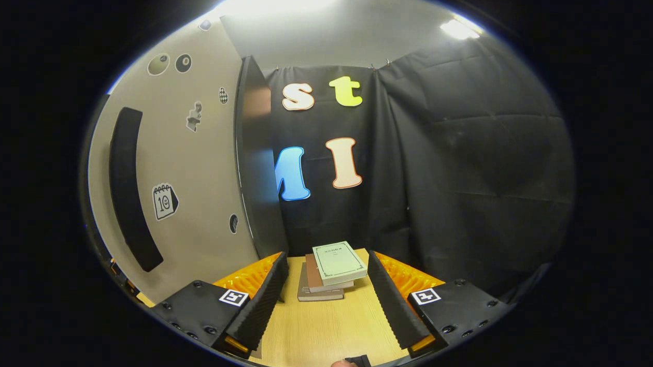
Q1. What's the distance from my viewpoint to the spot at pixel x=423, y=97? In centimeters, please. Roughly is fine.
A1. Roughly 64 centimeters from the viewpoint.

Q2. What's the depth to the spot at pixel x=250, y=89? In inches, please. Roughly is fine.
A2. The spot at pixel x=250, y=89 sits about 14 inches away.

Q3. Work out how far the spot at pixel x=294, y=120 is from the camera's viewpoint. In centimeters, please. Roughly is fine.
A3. The spot at pixel x=294, y=120 sits about 85 centimeters away.

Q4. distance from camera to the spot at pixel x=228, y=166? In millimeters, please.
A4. About 303 millimeters.

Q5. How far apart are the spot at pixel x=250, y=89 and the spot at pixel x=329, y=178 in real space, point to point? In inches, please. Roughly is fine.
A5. About 25 inches, straight-line.

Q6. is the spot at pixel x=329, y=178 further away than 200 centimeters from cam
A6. Nope.

